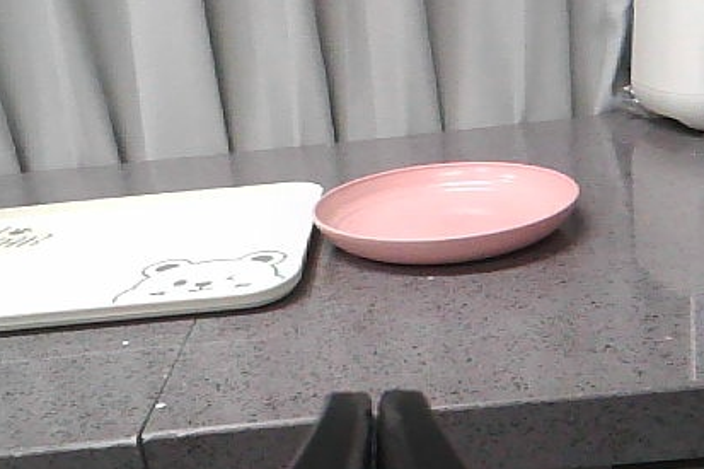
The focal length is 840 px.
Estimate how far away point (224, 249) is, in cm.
64.1
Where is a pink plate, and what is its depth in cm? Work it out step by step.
Position in the image: (454, 210)
Endpoints: (316, 213), (568, 213)
Apparent span = 568 - 316 = 252 px
Physical span ≈ 19.1 cm
Depth = focal length * physical span / apparent span = 840 * 19.1 / 252 = 63.7 cm
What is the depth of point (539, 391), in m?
0.406
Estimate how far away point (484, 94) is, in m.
1.012
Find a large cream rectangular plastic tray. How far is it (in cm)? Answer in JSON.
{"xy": [200, 251], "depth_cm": 64.3}
